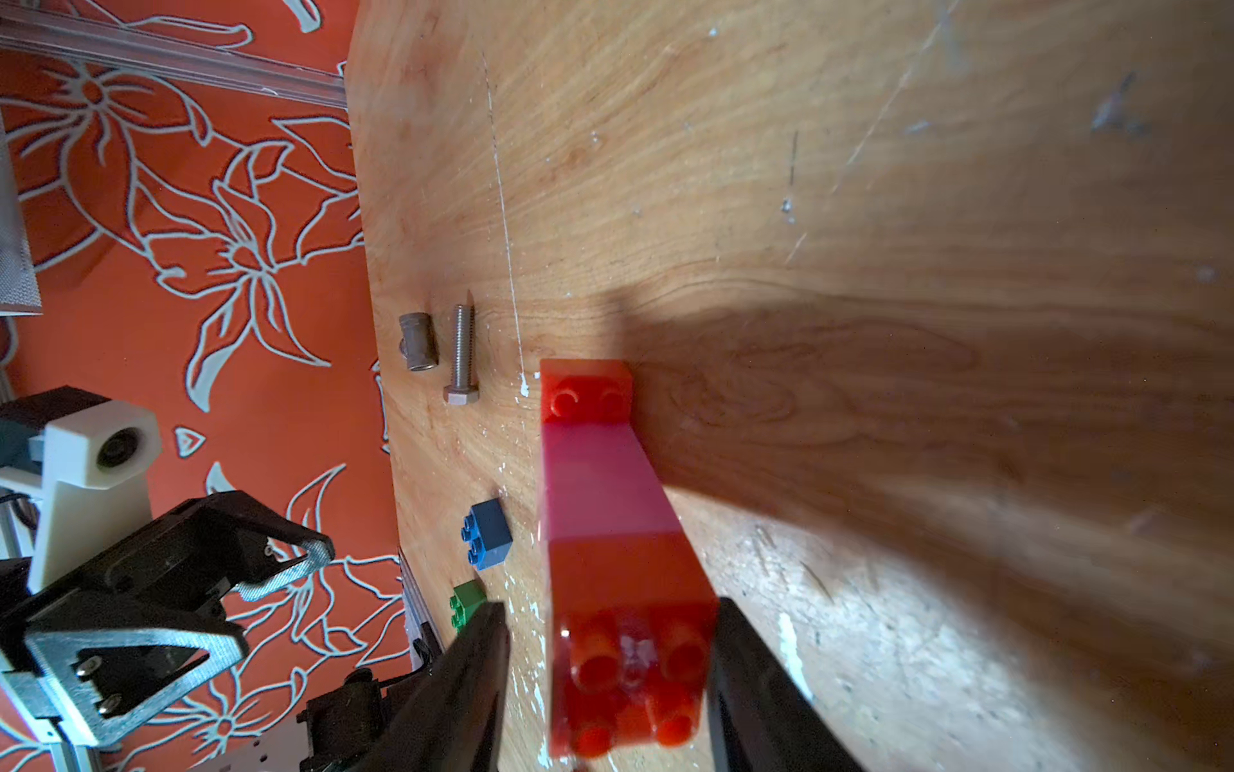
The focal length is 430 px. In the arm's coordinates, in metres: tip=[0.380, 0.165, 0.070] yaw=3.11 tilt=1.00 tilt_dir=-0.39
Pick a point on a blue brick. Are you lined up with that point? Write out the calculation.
Blue brick: pixel (486, 532)
Going straight down, the gripper lands at: (760, 547)
Offset right in the image ≈ -0.197 m
Offset up in the image ≈ -0.077 m, ignoring height (the point only appears above the landing spot because of the viewpoint)
Image right, in the arm's axes = (cos(yaw), sin(yaw)) = (cos(3.11), sin(3.11)) = (-1.000, 0.032)
Image up, in the arm's axes = (-sin(yaw), cos(yaw)) = (-0.032, -1.000)
Move = offset right × image right + offset up × image up = -0.197 × (-1.000, 0.032) + (-0.077) × (-0.032, -1.000) = (0.199, 0.071) m
Goal = tip + move = (0.380, 0.165) + (0.199, 0.071) = (0.579, 0.236) m
Distance to move = √(0.199² + 0.071²) = 0.211 m
Lined up (within 0.02 m)? 0.211 ≥ 0.02, so no
